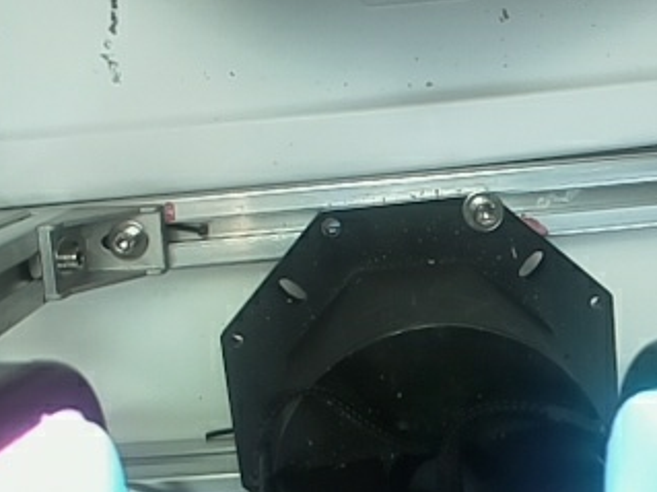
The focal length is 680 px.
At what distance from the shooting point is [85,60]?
0.263m

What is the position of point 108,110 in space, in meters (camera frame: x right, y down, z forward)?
(-0.087, -0.053, 0.265)

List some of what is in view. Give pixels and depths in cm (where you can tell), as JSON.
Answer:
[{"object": "black octagonal mount", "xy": [417, 322]}, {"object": "board", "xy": [396, 64], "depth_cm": 26.0}]

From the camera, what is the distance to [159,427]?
0.281 meters

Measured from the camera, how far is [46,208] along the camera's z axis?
10.60 inches

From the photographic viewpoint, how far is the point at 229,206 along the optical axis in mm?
267

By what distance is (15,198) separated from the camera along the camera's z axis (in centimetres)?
27.0

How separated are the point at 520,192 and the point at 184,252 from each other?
0.134 metres

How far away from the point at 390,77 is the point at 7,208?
0.162 metres

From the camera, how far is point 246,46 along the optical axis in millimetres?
261

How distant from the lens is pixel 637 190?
264 mm

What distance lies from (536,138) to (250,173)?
113 mm

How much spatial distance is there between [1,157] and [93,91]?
0.046 metres

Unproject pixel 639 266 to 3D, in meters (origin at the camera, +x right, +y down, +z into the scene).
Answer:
(0.124, 0.009, 0.268)

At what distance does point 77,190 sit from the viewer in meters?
0.269
